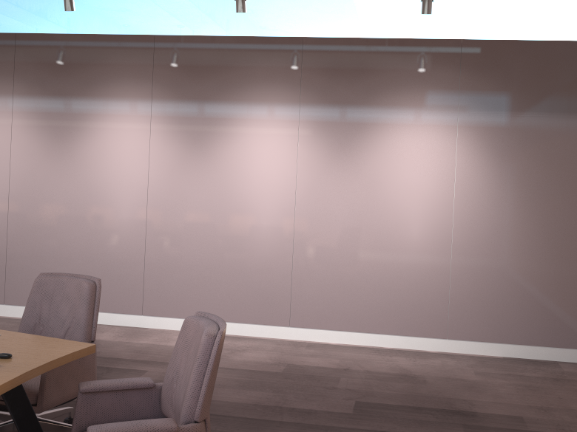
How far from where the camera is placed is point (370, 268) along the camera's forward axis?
6.46m

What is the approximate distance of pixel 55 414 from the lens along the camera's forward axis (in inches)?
158

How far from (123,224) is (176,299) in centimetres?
96

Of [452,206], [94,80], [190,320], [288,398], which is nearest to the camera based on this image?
[190,320]

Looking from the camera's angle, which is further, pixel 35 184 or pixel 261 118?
pixel 35 184

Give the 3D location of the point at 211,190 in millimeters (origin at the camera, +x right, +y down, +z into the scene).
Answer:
(-780, -266, 6731)

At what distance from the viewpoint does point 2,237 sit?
283 inches

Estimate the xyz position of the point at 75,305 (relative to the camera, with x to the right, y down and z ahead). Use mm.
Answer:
(-1249, 524, 3942)

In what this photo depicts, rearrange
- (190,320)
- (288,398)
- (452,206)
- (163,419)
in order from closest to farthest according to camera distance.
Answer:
(163,419)
(190,320)
(288,398)
(452,206)

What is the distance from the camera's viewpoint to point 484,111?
6198 millimetres

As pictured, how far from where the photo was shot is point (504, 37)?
21.1 feet

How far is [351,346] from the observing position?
6.45 m

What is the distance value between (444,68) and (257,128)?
195 cm

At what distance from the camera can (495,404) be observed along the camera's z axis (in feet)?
16.0

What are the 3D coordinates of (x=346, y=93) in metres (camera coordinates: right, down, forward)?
(0.57, -1.22, 6.43)

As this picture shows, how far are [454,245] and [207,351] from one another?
408 cm

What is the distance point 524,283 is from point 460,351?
0.90 metres

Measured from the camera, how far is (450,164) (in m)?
6.28

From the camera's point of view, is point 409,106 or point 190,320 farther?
point 409,106

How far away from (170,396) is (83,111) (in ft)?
15.3

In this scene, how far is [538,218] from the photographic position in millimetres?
6148

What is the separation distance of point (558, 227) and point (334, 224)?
214 cm

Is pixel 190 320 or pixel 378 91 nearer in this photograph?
pixel 190 320
